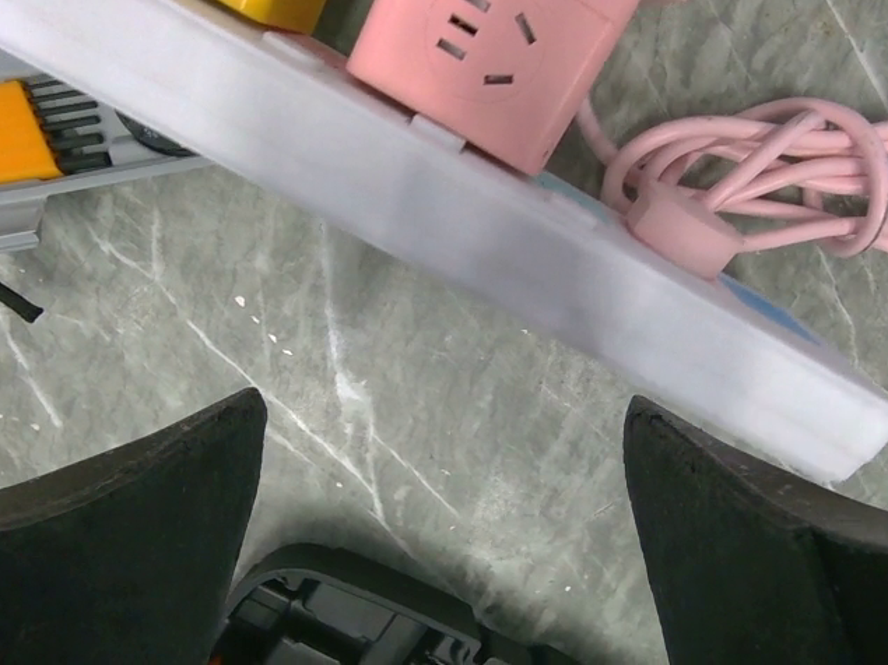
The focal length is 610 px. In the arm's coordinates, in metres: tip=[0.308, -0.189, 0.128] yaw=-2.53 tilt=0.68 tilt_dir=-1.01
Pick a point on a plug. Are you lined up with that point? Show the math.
Plug: at (488, 60)
Where the gripper would land, going straight down: (444, 318)
Error right in the image ≈ 0.011 m
Error up in the image ≈ 0.084 m
Image right, in the arm's axes = (cos(yaw), sin(yaw)) = (cos(-2.53), sin(-2.53)) = (-0.819, -0.574)
Image up, in the arm's axes = (-sin(yaw), cos(yaw)) = (0.574, -0.819)
Move = error right × image right + error up × image up = 0.011 × (-0.819, -0.574) + 0.084 × (0.574, -0.819) = (0.039, -0.075) m
Goal = tip + move = (0.308, -0.189) + (0.039, -0.075) = (0.347, -0.264) m
Distance to move = √(0.039² + (-0.075)²) = 0.085 m
Lined up (within 0.02 m)? 0.085 ≥ 0.02, so no
